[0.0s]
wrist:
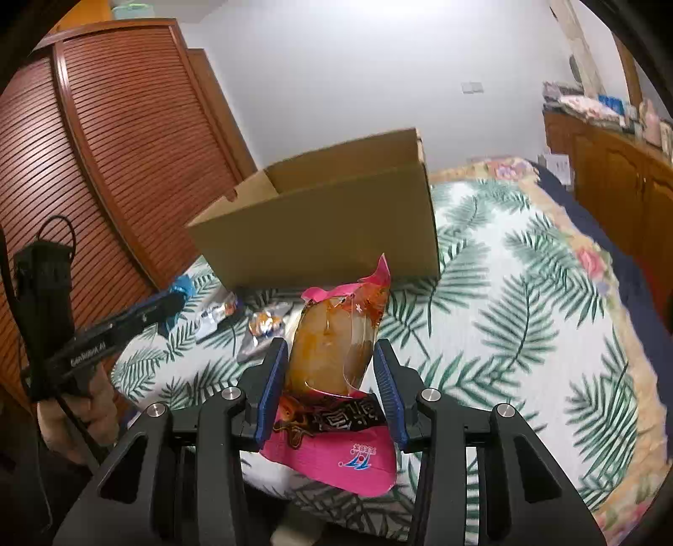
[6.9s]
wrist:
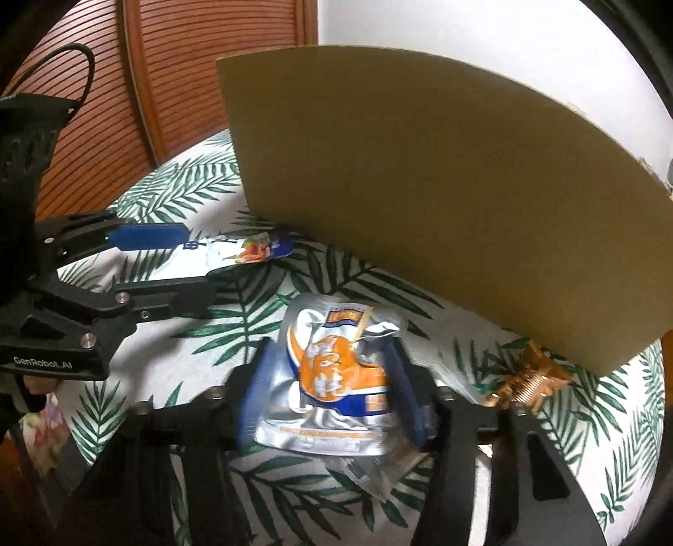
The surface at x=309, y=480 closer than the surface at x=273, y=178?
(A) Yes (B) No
A

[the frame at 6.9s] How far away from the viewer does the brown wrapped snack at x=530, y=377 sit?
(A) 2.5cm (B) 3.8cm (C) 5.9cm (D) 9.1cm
D

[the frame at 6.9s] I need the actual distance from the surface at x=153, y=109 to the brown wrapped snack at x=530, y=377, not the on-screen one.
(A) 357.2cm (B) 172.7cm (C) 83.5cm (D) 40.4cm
C

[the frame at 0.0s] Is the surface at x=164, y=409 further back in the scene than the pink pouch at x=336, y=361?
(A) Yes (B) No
B

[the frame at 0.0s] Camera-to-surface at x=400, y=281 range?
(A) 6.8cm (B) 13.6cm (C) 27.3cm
C

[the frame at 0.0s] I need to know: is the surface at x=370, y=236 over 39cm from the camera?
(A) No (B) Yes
A

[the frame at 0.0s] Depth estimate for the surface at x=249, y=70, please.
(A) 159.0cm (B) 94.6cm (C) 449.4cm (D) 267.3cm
A

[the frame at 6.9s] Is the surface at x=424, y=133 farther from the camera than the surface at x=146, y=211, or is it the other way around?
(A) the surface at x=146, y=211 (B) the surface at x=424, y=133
A

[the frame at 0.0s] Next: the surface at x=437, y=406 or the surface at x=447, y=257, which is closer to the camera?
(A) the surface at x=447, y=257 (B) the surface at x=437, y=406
B

